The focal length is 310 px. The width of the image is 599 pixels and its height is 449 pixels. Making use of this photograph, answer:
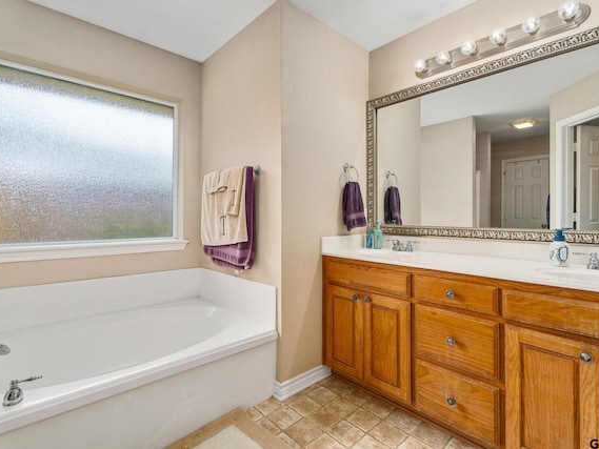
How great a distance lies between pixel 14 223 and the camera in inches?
79.1

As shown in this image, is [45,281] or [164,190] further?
[164,190]

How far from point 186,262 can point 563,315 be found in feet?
8.16

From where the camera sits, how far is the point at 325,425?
1683 millimetres

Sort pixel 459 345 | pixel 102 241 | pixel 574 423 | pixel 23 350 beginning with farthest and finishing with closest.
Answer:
pixel 102 241
pixel 23 350
pixel 459 345
pixel 574 423

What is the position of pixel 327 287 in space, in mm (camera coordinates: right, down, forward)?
(194, 431, 2139)

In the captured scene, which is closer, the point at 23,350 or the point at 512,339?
the point at 512,339

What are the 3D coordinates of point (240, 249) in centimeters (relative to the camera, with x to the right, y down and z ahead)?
(-39, 17, 208)

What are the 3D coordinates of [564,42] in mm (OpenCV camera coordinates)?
(1338, -919, 1560)

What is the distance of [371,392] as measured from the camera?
6.34ft

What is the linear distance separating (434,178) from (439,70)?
2.27 feet

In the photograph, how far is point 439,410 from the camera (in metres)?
1.56

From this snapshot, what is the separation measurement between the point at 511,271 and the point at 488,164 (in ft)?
2.59

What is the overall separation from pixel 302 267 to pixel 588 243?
1505 mm

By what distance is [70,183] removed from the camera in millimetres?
2200

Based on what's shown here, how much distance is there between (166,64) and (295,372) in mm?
2528

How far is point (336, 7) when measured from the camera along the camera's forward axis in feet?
6.46

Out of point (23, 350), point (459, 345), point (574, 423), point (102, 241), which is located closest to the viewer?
point (574, 423)

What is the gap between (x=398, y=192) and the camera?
2309mm

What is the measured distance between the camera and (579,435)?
114 centimetres

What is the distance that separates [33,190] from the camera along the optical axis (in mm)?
2067

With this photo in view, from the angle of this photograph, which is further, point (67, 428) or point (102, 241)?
point (102, 241)

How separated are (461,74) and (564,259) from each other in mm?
1223
